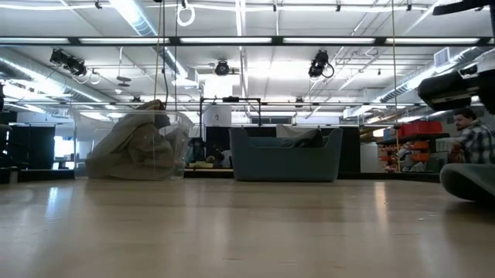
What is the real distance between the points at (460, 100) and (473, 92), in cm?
3.4
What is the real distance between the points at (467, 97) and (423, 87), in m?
0.044
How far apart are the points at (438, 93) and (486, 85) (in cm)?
3.4
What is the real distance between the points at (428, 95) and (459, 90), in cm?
3.3
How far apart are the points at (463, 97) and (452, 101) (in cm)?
2.8
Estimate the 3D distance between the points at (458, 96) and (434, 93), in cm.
2.9
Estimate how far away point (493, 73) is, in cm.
22.3
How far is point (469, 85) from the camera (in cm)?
25.1
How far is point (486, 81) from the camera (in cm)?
22.8
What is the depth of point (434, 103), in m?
0.272
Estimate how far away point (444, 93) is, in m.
0.245
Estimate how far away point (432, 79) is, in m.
0.254
